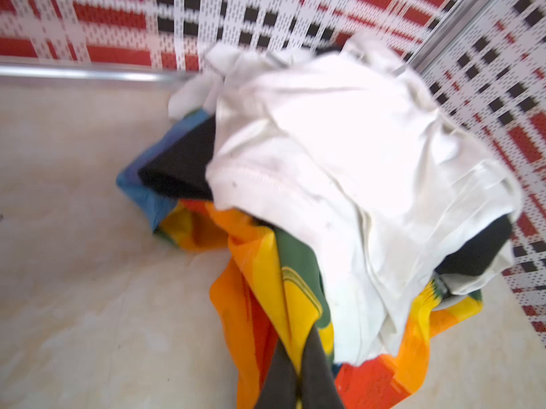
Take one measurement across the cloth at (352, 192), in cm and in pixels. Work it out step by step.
Actual size: about 21.8 cm
Edges: (246, 82), (431, 274)
Size in pixels = sqrt((431 - 246)^2 + (274 - 82)^2) = 267 px
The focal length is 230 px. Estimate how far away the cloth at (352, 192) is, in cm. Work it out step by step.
Depth = focal length * actual size / size in pixels = 230 * 21.8 / 267 = 18.8 cm
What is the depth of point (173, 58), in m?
0.339
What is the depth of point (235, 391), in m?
0.206
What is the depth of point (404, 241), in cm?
19.3
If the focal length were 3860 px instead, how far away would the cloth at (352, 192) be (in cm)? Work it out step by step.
Depth = focal length * actual size / size in pixels = 3860 * 21.8 / 267 = 315.2 cm
